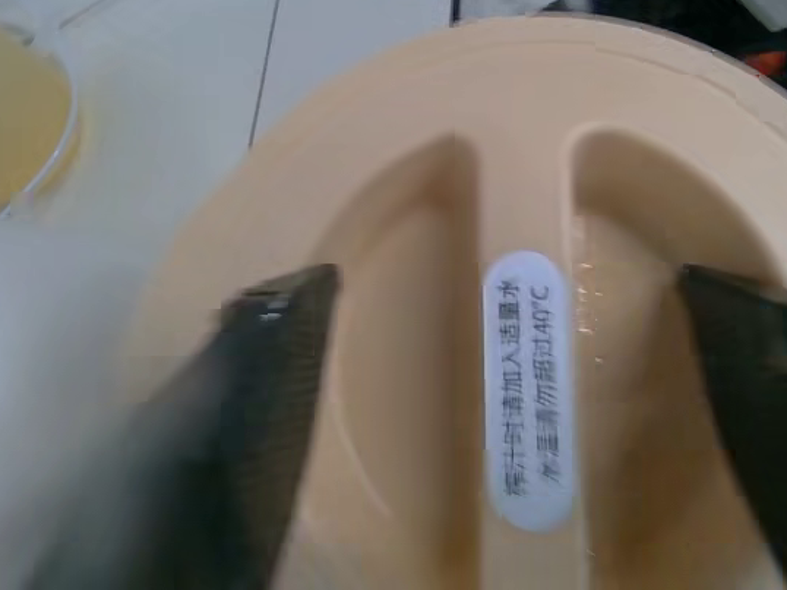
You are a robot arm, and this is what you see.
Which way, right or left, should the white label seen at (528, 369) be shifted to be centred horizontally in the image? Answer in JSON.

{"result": "left"}

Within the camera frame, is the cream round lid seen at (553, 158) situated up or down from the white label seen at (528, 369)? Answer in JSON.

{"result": "up"}

